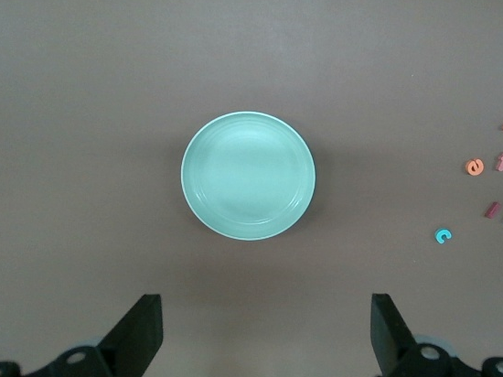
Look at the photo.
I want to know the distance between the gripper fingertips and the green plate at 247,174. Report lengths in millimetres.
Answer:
About 386 millimetres.
